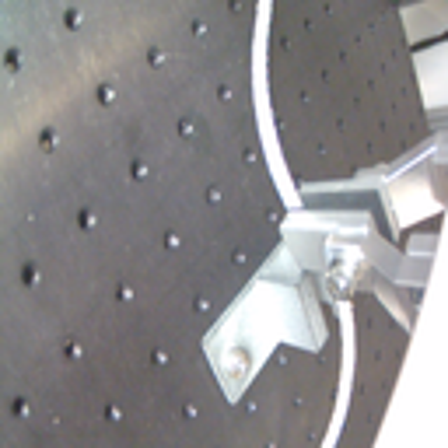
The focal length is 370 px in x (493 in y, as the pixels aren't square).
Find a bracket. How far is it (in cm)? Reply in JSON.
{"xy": [271, 313], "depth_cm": 16.6}
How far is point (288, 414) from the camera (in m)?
0.182
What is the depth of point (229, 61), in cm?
15.8
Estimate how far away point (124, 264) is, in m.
0.129
